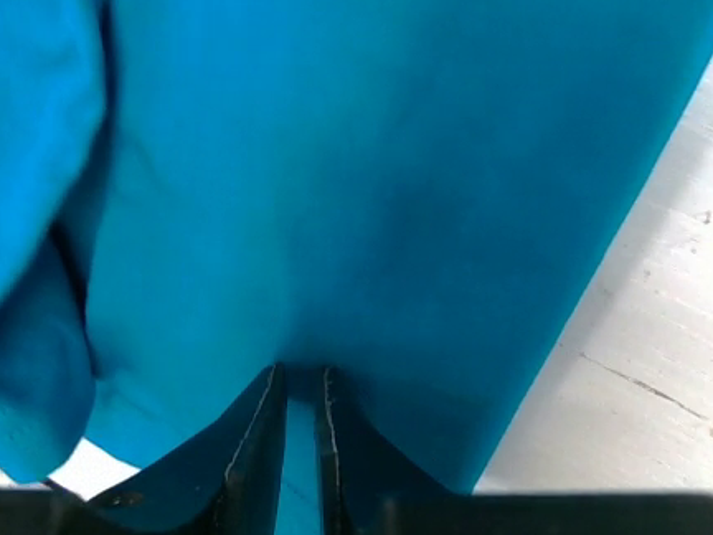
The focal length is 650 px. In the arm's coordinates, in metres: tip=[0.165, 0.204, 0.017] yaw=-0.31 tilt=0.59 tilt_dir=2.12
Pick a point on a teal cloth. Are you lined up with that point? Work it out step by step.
Teal cloth: at (426, 123)
Spot straight below the gripper: (299, 383)
Offset right in the picture: about 0.025 m
Offset up in the picture: about 0.063 m
Picture right, in the arm's axes = (cos(yaw), sin(yaw)) = (cos(-0.31), sin(-0.31)) = (0.952, -0.305)
Picture up, in the arm's axes = (-sin(yaw), cos(yaw)) = (0.305, 0.952)
Move = offset right * picture right + offset up * picture up = 0.025 * (0.952, -0.305) + 0.063 * (0.305, 0.952) = (0.043, 0.052) m
Goal = tip + move = (0.165, 0.204) + (0.043, 0.052) = (0.208, 0.256) m
Distance to move = sqrt(0.043^2 + 0.052^2) = 0.067 m
Lined up (within 0.02 m)? 0.067 >= 0.02, so no
